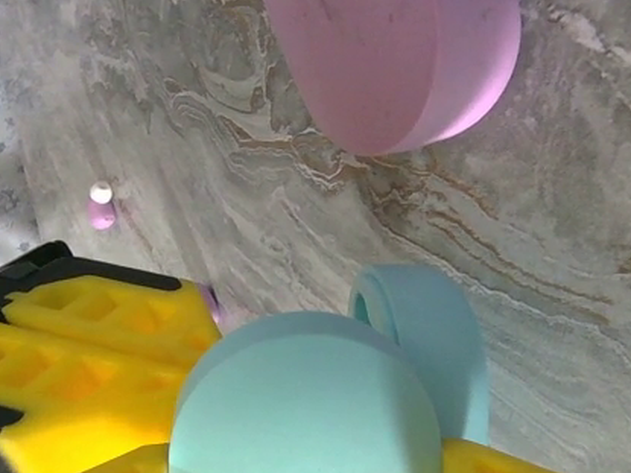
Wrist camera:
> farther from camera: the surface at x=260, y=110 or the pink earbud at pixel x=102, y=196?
The pink earbud at pixel x=102, y=196.
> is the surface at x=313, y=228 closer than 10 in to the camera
Yes.
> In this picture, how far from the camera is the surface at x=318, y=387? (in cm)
Roughly 8.6 cm.
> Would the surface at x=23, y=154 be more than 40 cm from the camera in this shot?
Yes.
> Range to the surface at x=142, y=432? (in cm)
Roughly 9.5 cm.
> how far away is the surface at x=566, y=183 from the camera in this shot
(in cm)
Roughly 10.2 cm.
